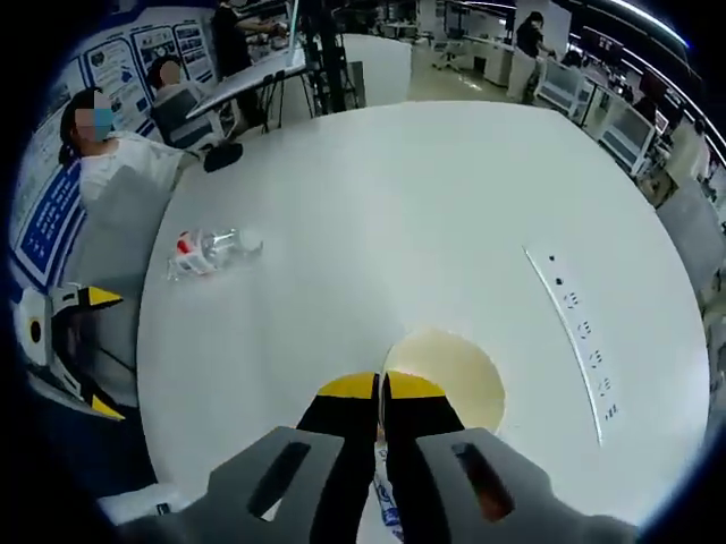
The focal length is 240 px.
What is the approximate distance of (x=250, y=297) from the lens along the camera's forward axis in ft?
0.806

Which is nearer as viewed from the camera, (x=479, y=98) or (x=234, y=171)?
(x=234, y=171)

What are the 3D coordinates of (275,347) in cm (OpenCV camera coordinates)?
(-10.1, 8.4, 21.6)

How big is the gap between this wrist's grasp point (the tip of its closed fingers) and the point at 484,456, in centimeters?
8.4

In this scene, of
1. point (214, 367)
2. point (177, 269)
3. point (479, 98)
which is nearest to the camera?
point (214, 367)

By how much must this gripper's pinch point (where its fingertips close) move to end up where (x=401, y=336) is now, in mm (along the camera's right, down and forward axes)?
(13, 13, 91)

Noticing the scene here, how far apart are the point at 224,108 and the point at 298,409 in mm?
1914

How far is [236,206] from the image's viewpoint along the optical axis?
326 millimetres

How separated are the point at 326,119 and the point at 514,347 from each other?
0.541 m

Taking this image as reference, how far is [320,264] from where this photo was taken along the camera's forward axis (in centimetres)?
26.3

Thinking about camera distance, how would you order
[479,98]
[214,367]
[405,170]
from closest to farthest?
[214,367]
[405,170]
[479,98]

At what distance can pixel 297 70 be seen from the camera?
0.329 m

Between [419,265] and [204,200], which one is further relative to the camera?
[204,200]

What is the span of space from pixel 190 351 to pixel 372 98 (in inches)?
80.19

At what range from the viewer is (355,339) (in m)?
0.219

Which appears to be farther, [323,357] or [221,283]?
[221,283]

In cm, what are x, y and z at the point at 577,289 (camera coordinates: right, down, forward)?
(26.1, 3.3, 22.6)

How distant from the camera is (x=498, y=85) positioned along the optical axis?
8.789 feet

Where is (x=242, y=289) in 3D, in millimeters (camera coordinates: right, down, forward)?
(-158, 30, 252)

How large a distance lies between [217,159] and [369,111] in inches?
13.89

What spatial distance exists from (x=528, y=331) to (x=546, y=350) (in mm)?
33

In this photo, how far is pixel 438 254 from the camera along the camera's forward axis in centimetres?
26.3

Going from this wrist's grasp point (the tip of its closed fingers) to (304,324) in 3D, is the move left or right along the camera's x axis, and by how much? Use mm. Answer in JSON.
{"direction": "left", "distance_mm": 83}

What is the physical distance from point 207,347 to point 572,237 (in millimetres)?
509

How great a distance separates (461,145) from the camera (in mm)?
377

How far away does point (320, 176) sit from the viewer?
0.344 m

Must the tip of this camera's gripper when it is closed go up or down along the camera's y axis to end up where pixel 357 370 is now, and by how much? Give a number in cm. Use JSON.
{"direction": "down", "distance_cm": 4.2}
